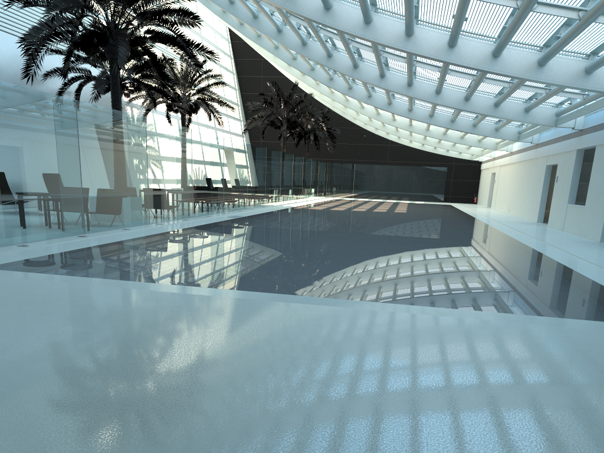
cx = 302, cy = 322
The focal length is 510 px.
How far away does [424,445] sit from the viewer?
269 centimetres

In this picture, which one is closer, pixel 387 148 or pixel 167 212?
pixel 167 212

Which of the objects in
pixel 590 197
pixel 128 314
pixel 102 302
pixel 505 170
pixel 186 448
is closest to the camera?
pixel 186 448

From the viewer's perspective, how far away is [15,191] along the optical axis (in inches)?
350

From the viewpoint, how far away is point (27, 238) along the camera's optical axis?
926 centimetres

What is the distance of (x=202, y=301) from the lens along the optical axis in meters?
5.53

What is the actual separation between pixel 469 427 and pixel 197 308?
125 inches

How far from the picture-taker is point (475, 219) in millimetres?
22463

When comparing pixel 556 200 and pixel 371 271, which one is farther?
pixel 556 200

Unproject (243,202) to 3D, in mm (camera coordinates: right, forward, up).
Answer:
(-2406, 21085, 4903)

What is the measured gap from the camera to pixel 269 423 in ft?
9.35

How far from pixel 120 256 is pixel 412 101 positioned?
51.5ft

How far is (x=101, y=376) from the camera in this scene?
3.41 metres

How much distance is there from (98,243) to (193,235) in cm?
251

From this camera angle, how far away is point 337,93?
2884cm

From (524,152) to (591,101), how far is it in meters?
12.0

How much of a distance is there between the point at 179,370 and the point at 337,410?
1.20 m

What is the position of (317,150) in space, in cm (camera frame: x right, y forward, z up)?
(119, 4085, 1367)

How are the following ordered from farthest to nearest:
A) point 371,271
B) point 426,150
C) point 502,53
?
point 426,150 → point 502,53 → point 371,271

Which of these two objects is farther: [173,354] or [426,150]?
[426,150]

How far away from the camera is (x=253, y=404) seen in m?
3.08

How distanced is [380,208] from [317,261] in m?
20.3

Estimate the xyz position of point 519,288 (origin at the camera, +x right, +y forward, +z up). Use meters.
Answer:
(3.07, 7.25, 0.47)
